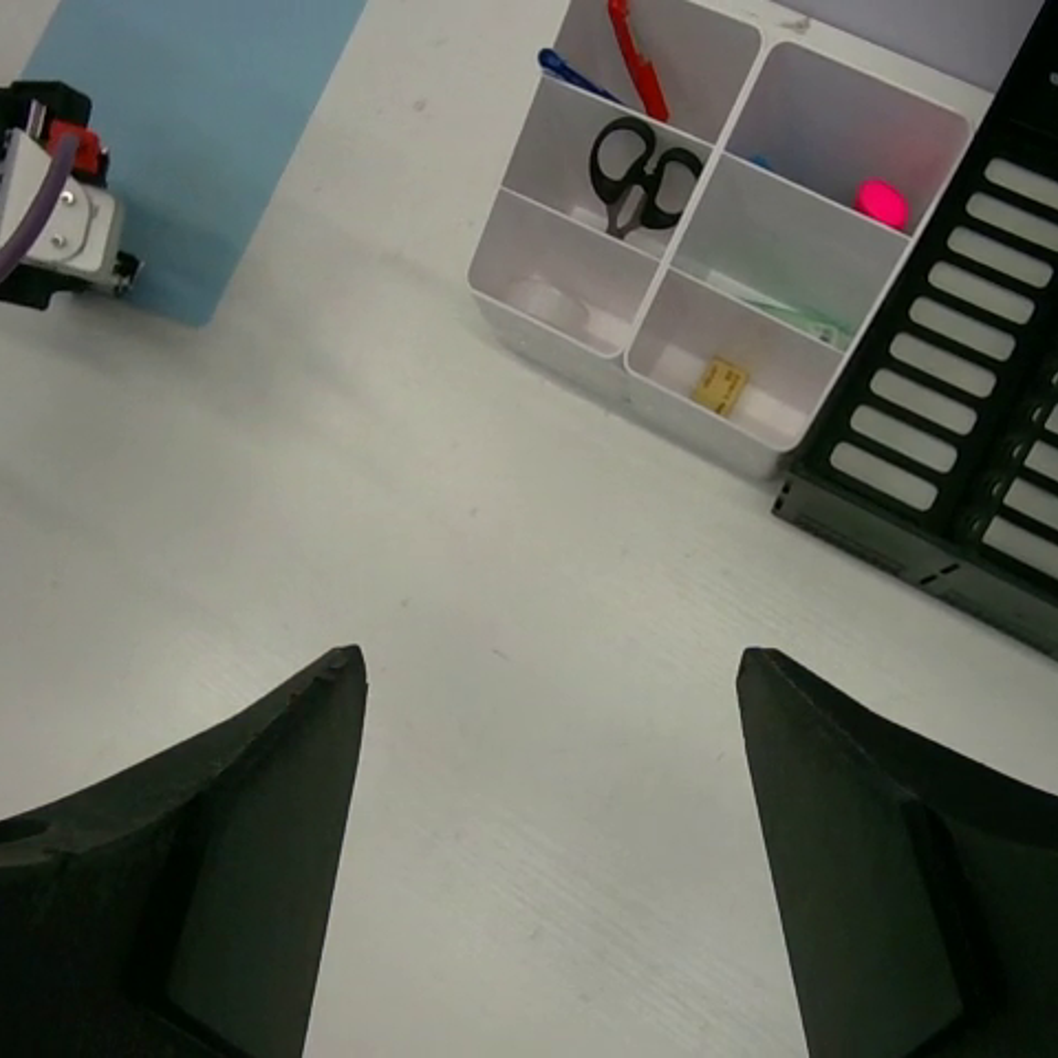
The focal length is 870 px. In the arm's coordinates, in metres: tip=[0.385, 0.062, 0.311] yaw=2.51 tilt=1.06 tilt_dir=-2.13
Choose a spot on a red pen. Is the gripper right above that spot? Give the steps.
Red pen: pixel (635, 54)
Going straight down, the gripper lands at: (635, 704)
Offset right in the image ≈ 0.015 m
Offset up in the image ≈ 0.302 m
Image right, in the arm's axes = (cos(yaw), sin(yaw)) = (cos(2.51), sin(2.51)) = (-0.807, 0.590)
Image up, in the arm's axes = (-sin(yaw), cos(yaw)) = (-0.590, -0.807)
Move = offset right · image right + offset up · image up = 0.015 · (-0.807, 0.590) + 0.302 · (-0.590, -0.807) = (-0.190, -0.235) m
Goal = tip + move = (0.385, 0.062) + (-0.190, -0.235) = (0.195, -0.173) m
Distance to move = √((-0.190)² + (-0.235)²) = 0.302 m
Lined up (within 0.02 m)? 0.302 ≥ 0.02, so no
